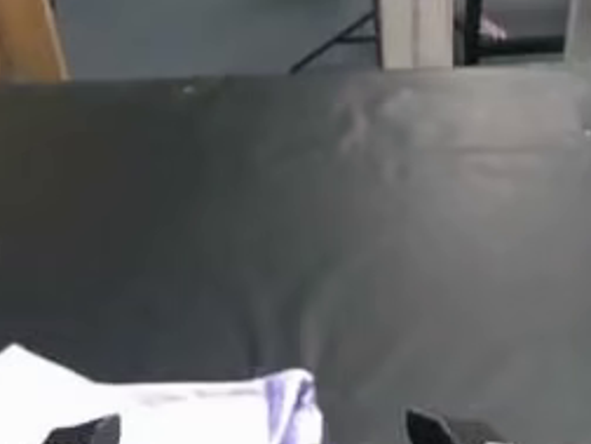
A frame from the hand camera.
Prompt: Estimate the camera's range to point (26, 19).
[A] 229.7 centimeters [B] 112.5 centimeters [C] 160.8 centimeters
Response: A

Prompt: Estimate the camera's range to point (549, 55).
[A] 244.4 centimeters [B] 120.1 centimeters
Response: A

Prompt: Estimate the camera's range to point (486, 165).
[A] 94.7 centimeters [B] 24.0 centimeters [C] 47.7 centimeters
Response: C

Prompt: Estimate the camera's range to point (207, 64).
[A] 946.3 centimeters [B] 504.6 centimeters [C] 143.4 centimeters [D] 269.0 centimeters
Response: D

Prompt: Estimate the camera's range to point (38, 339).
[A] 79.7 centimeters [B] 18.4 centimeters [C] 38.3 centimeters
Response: C

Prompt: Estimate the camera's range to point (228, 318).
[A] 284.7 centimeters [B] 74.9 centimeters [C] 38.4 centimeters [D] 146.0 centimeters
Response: C

